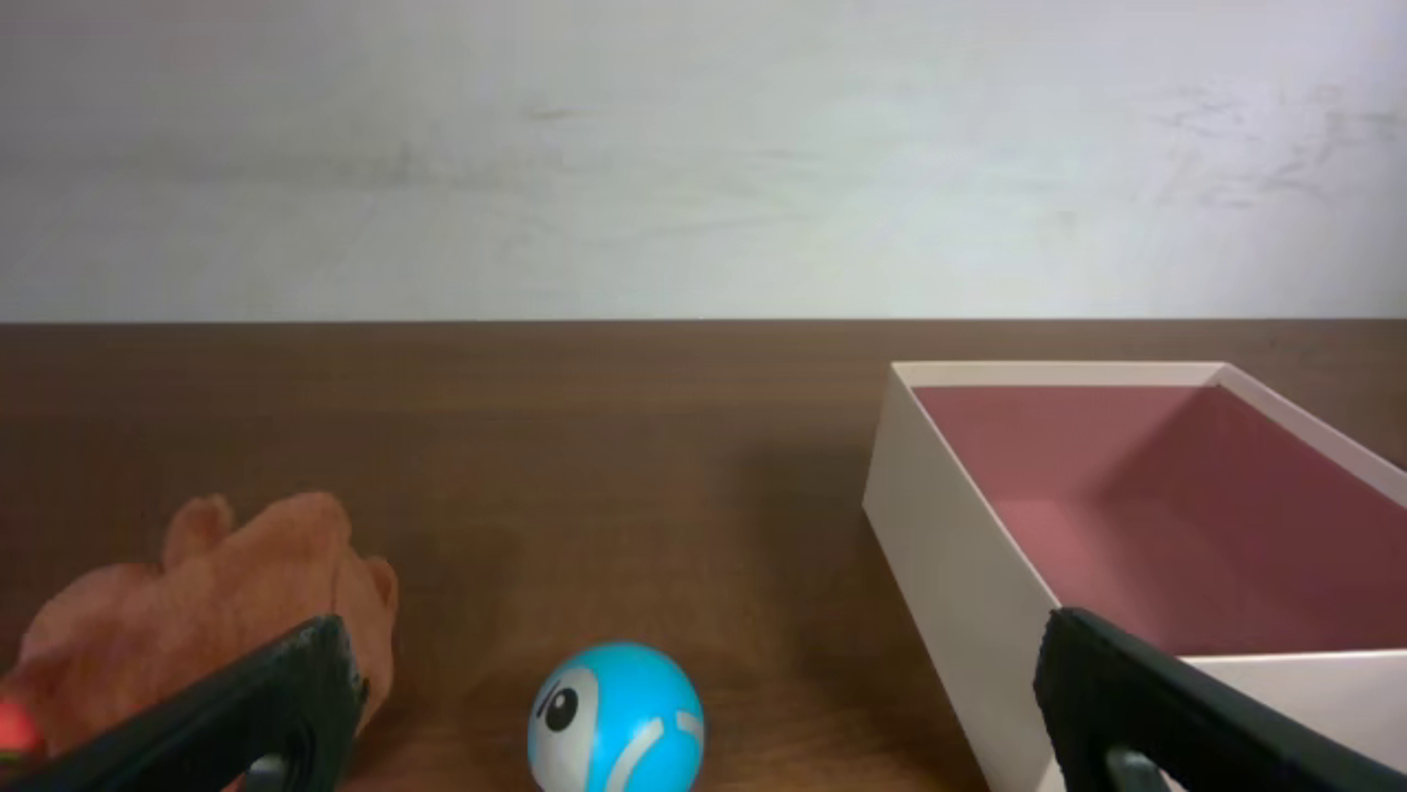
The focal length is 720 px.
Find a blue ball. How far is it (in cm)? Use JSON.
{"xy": [618, 711], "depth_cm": 22.0}
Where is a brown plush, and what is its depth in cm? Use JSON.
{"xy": [148, 625], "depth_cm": 22.2}
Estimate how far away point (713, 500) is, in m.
0.41
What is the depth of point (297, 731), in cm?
8.2
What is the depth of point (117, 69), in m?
0.48
